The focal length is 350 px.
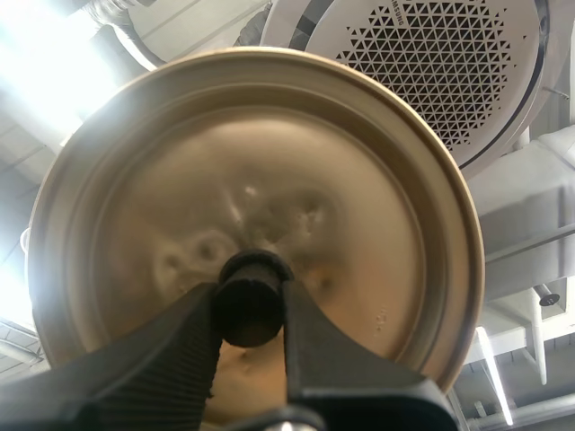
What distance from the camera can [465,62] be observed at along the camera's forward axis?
1358 mm

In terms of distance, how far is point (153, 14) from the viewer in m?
2.57

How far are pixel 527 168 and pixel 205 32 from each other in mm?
2394

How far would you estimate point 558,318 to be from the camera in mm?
3054

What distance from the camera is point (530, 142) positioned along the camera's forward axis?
208.6 cm

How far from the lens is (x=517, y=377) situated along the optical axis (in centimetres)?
359.5

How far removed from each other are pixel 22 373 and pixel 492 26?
4.35m

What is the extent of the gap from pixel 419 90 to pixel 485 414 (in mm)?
3911

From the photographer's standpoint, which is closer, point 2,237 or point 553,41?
point 553,41

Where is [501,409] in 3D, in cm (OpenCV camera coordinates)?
(221.3, 207.7, 368.1)

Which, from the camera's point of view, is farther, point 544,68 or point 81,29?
point 81,29

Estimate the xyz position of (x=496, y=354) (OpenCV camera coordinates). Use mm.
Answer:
(1969, 1363, 3363)

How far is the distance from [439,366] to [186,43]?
2.98 meters

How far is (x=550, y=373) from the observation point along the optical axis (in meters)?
3.50

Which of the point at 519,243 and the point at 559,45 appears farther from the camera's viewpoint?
the point at 519,243

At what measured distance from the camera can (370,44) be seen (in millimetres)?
1275

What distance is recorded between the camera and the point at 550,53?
4.637 feet

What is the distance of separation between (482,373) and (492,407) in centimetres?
40.3

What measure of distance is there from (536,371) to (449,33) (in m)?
3.75

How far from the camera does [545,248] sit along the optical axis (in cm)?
201.9

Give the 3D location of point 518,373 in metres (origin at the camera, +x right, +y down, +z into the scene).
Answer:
(2.336, 1.661, 3.589)
